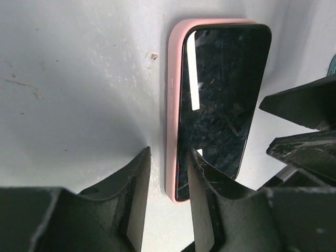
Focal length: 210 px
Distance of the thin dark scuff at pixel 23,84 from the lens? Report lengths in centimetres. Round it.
9 centimetres
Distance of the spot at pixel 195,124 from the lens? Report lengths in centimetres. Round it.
15 centimetres
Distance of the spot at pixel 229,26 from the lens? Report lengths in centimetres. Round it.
12 centimetres
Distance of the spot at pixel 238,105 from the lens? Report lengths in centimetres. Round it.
16 centimetres
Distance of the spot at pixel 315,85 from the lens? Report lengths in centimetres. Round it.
18 centimetres
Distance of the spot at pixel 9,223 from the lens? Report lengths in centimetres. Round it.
3 centimetres
